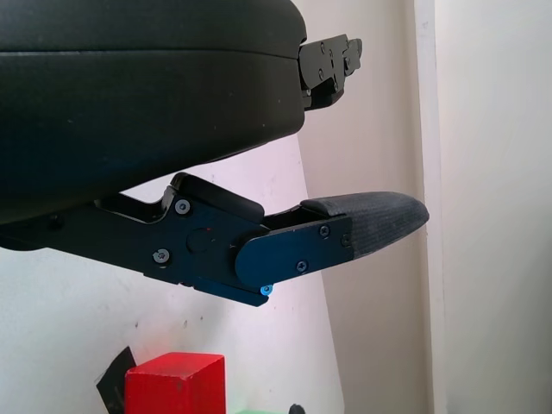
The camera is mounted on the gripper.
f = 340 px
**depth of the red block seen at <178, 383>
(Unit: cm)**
12.4

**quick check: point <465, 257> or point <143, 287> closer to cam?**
point <143, 287>

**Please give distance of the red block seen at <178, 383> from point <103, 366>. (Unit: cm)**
2.9

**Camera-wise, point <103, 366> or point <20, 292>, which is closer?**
point <20, 292>

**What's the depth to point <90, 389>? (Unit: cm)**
12.0

